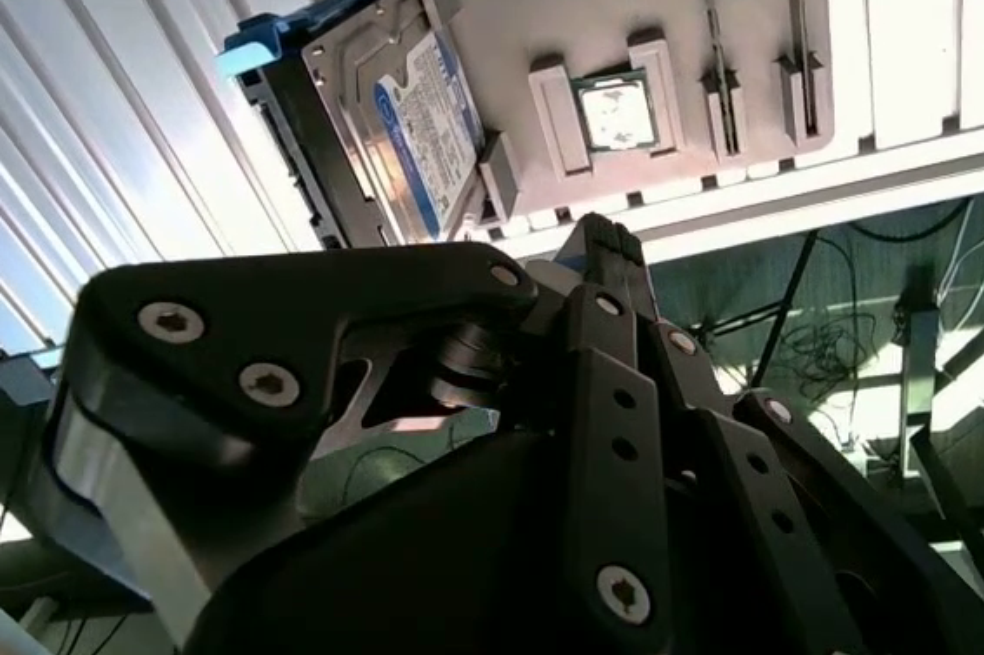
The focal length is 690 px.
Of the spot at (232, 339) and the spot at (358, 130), the spot at (232, 339) is higher.
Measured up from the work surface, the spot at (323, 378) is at 0.284 m.
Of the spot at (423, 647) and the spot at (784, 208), the spot at (423, 647) is higher.
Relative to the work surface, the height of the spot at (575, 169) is 0.017 m.
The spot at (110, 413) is 0.292 m above the work surface.
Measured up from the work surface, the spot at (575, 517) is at 0.295 m.
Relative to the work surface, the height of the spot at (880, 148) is 0.000 m.
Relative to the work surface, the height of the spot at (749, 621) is 0.298 m.
